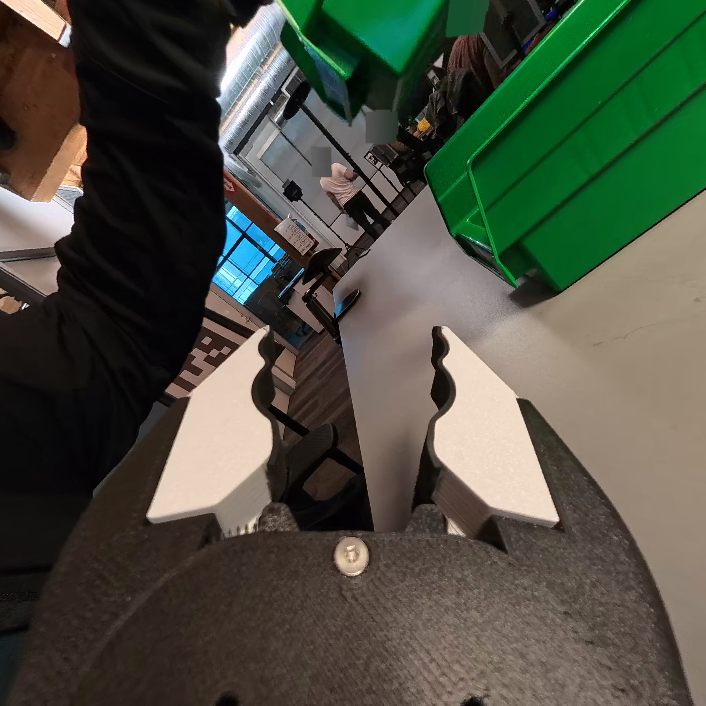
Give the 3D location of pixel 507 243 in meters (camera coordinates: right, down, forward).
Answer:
(0.086, -0.061, 0.165)

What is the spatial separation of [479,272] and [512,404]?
0.22 metres

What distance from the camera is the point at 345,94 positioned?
0.18m

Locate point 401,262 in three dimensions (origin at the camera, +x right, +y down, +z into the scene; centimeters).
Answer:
(7.9, -14.7, 48.1)

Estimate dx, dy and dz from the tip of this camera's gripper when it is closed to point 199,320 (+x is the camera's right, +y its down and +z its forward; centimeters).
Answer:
(-19.0, -2.6, 21.6)

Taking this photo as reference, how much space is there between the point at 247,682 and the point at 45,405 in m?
0.32

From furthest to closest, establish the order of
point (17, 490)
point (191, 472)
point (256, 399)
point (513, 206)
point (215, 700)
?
point (17, 490) → point (513, 206) → point (256, 399) → point (191, 472) → point (215, 700)

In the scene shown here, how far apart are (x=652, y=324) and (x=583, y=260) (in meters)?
0.06

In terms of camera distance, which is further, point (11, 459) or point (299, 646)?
point (11, 459)

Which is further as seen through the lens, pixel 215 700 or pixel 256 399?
pixel 256 399

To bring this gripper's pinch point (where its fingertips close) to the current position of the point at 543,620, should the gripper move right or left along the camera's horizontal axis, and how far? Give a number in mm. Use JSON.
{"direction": "right", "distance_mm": 30}

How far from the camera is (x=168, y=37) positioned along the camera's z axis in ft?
0.63

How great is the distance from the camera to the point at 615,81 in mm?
126

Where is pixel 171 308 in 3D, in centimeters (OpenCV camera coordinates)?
(-20.0, -4.9, 32.6)

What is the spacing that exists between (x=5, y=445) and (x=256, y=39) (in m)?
5.09

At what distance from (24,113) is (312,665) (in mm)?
3918

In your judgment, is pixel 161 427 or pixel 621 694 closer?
pixel 621 694

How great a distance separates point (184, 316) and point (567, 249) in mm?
362

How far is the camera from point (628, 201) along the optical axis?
0.15 metres

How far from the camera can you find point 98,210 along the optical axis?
0.25m

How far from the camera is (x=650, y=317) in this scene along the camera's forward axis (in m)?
0.14

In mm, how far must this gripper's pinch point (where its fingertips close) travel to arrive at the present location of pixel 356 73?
141

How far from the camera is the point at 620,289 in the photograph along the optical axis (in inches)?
6.16

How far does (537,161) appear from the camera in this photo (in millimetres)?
143

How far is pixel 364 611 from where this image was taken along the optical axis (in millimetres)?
45

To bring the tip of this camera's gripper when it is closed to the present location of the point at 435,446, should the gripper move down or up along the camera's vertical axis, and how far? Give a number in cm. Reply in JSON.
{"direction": "down", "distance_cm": 3.8}

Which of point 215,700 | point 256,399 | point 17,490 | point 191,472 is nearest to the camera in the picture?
point 215,700
